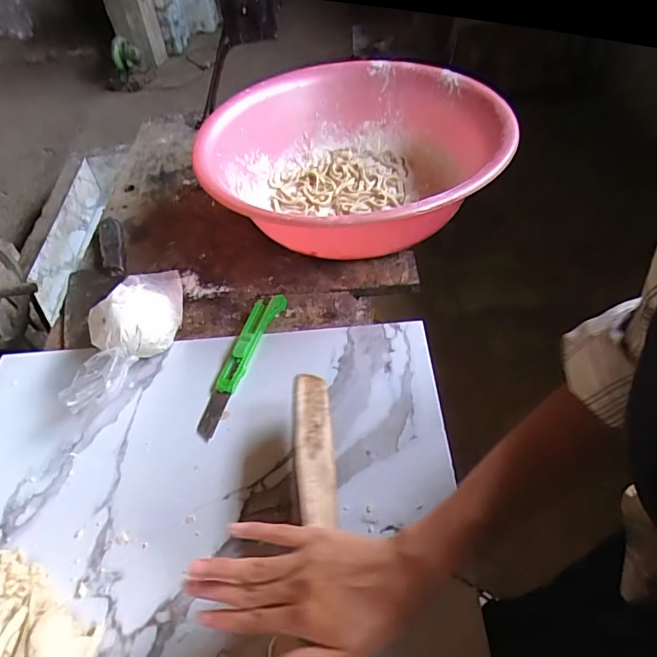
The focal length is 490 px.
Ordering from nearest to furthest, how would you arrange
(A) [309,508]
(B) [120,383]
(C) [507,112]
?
(A) [309,508] < (B) [120,383] < (C) [507,112]

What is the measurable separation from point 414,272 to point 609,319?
30.2cm

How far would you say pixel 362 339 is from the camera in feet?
1.801

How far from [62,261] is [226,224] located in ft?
5.054

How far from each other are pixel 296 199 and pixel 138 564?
1.717 ft

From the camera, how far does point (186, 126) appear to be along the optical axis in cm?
95.3

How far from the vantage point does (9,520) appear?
453mm

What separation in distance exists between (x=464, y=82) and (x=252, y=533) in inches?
26.65

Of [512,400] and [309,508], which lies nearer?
[309,508]

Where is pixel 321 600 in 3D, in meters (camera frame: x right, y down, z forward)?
(-0.005, 0.180, 0.327)

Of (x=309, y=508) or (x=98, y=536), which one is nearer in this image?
(x=309, y=508)

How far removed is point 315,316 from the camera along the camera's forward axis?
1.972 ft

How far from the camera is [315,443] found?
42.7 cm

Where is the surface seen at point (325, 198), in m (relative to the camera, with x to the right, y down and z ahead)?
(-0.005, -0.192, 0.733)

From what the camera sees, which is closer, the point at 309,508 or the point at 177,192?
the point at 309,508

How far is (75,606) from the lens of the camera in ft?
1.308

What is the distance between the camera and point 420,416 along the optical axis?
48.7 cm

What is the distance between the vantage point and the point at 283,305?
595 millimetres

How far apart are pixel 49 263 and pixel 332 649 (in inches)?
74.85

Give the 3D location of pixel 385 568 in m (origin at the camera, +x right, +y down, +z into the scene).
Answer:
(0.039, 0.166, 0.340)

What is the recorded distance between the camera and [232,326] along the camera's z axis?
598 millimetres

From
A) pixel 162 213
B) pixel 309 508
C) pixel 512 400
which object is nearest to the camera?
pixel 309 508

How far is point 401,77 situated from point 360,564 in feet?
2.353
